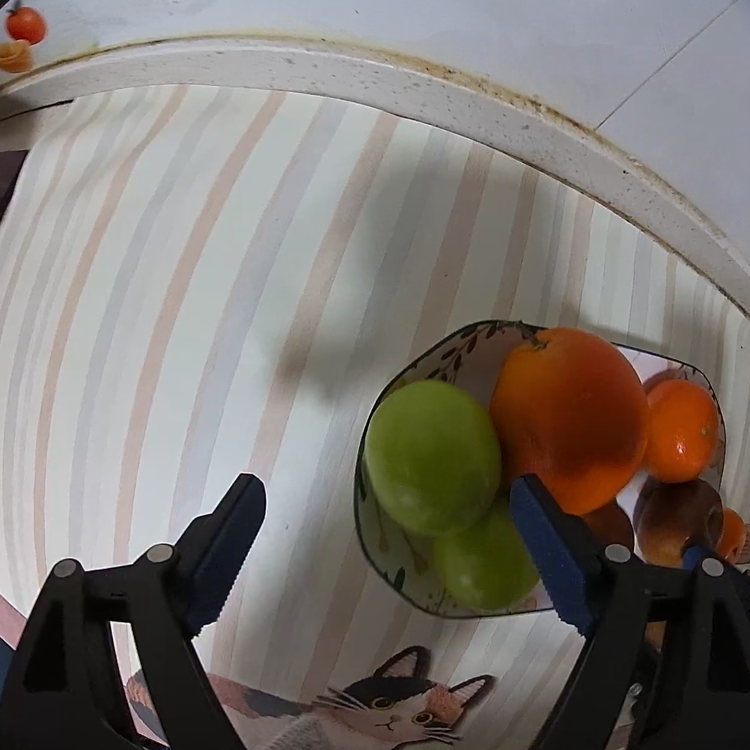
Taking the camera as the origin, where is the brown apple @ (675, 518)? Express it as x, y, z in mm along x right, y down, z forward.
[172, 84, 157]

